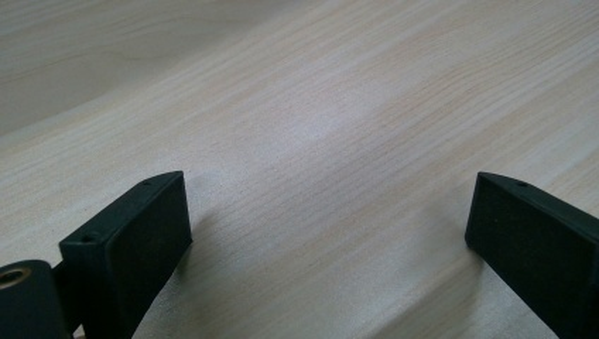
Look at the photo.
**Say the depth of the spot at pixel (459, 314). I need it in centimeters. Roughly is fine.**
About 12 cm from the camera.

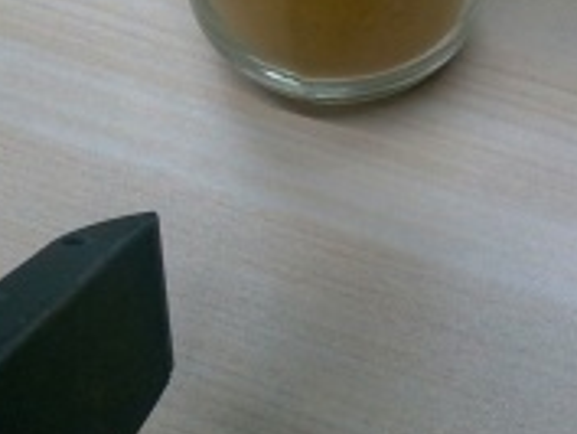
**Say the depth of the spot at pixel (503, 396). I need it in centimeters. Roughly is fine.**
About 12 cm from the camera.

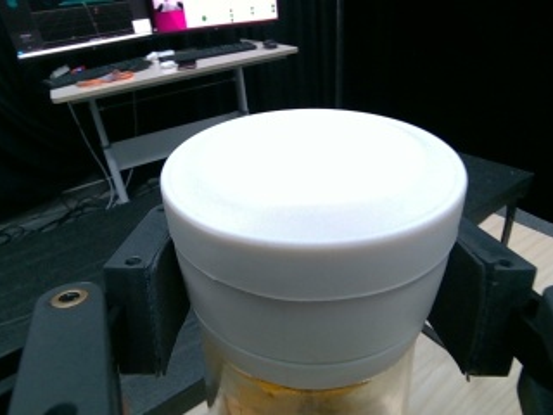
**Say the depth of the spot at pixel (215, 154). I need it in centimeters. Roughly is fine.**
About 8 cm from the camera.

